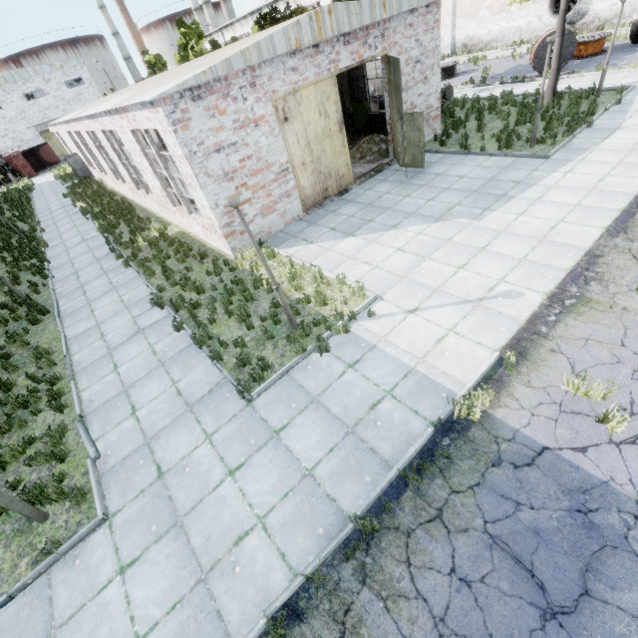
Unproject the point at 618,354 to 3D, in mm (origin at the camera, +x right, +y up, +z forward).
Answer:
(5128, -606, 5461)

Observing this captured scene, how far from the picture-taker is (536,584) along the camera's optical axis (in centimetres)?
369

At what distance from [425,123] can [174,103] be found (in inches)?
458

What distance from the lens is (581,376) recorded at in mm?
5008

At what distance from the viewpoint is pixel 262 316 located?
8688 millimetres

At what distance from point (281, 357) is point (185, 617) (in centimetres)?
449

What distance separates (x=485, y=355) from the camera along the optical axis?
20.0 ft

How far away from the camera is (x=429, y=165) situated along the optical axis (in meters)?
13.5

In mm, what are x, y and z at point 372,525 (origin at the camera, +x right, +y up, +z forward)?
(728, -2824, 4355)

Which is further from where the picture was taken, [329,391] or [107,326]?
[107,326]

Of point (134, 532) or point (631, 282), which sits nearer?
point (134, 532)

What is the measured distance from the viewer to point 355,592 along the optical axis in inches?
159

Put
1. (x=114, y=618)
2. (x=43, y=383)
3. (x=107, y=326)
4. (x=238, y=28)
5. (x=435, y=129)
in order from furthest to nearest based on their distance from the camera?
(x=238, y=28) > (x=435, y=129) > (x=107, y=326) > (x=43, y=383) > (x=114, y=618)

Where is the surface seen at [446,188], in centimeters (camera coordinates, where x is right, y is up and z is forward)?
(461, 472, 1156)

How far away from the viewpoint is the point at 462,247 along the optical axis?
8.75 m

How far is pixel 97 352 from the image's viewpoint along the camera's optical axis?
9375 millimetres

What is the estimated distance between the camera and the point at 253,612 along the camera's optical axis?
13.6 feet

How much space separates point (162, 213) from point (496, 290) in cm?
1647

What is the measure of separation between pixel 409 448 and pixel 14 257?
892 inches

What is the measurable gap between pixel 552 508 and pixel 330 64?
13.6 meters

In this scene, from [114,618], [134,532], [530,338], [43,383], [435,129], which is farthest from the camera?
[435,129]

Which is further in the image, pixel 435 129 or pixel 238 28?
pixel 238 28

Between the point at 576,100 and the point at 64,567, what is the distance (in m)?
22.2
